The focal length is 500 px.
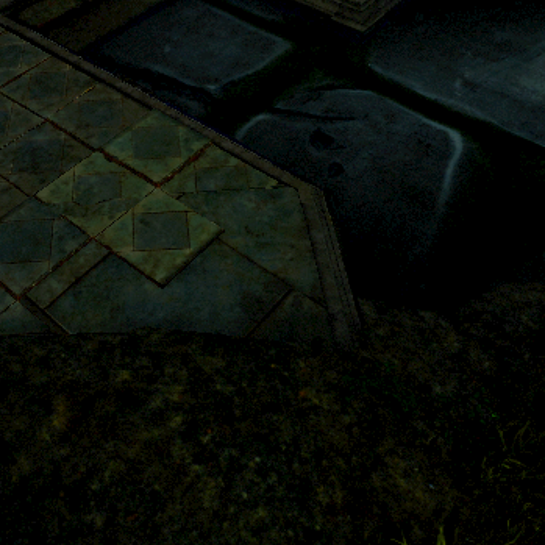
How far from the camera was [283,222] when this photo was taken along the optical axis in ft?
14.6

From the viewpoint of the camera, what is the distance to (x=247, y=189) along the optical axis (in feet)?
15.4

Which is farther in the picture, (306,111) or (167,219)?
(306,111)

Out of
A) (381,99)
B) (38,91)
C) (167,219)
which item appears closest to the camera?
(167,219)

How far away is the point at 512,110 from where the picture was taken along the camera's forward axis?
244 inches

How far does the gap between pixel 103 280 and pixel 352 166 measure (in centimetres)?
288

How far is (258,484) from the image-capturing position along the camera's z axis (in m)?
2.80

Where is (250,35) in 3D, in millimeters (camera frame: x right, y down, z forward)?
(-320, -2994, 6760)

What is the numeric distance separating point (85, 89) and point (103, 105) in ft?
1.26

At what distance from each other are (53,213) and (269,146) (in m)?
2.40

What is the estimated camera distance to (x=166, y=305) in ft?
12.6

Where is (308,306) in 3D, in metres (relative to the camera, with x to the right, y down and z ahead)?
(0.27, 0.28, 3.96)

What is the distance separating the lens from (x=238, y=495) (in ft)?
8.97

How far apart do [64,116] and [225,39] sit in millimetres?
2554

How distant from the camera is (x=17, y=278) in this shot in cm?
381

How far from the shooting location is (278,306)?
393 centimetres

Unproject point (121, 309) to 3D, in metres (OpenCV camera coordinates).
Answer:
(-1.18, 0.30, 3.77)

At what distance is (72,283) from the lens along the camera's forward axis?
3871mm

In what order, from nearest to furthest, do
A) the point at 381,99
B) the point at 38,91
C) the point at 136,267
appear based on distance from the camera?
the point at 136,267 < the point at 38,91 < the point at 381,99

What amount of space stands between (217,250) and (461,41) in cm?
478

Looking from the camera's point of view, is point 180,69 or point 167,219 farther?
point 180,69

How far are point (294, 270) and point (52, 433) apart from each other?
2240 mm
